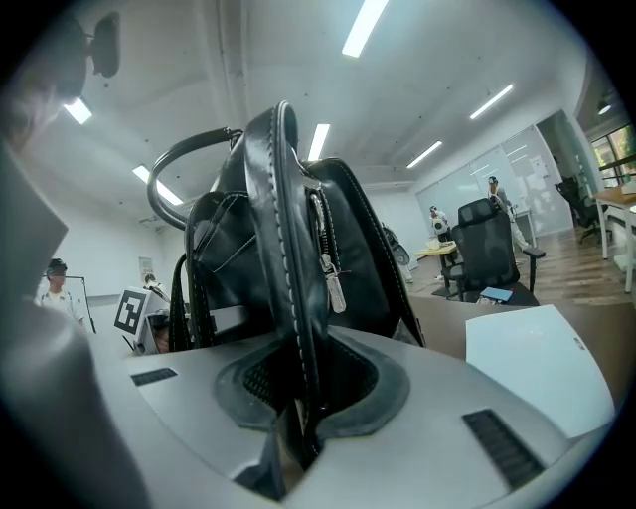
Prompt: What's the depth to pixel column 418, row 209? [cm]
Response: 485.3 centimetres from the camera.

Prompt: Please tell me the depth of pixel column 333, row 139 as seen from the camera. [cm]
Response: 320.5 centimetres.

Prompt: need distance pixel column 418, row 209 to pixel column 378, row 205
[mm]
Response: approx 1736 millimetres

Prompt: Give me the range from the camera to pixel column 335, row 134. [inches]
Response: The camera is 120.2 inches from pixel column 335, row 134.

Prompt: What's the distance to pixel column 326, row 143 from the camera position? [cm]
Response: It's roughly 329.1 centimetres from the lens.

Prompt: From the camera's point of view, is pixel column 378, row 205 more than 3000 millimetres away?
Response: Yes

